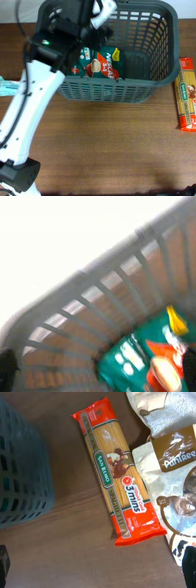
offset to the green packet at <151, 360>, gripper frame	Right by 93 mm, down by 189 mm, forward by 176 mm
